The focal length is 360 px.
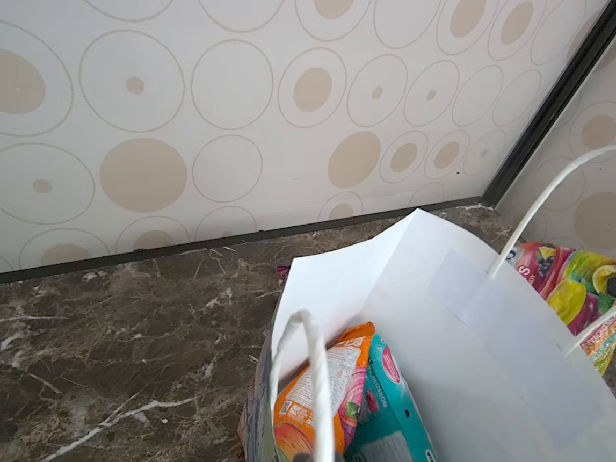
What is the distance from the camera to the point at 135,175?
478 mm

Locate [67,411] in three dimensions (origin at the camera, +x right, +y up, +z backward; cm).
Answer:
(-24.3, -17.2, -35.6)

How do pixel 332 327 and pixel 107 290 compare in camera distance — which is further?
pixel 107 290

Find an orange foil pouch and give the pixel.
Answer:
(306, 391)

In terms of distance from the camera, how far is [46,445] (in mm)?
331

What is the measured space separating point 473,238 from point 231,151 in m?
0.37

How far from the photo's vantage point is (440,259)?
26.0cm

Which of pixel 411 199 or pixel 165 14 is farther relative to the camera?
pixel 411 199

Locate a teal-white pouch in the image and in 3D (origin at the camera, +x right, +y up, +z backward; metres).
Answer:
(397, 435), at (0.072, -0.155, -0.276)

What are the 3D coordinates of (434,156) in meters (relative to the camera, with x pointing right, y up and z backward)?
(0.252, 0.136, -0.722)

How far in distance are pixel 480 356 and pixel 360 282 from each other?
0.10m

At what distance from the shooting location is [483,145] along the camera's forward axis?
2.508 feet

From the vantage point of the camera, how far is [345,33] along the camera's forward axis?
48.2 cm

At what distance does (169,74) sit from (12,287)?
0.994 feet

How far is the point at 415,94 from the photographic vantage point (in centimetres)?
60.0

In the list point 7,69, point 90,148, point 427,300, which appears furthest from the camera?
point 90,148

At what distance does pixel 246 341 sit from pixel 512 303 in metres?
0.32

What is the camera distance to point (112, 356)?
40.4cm

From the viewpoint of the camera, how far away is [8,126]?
15.18 inches
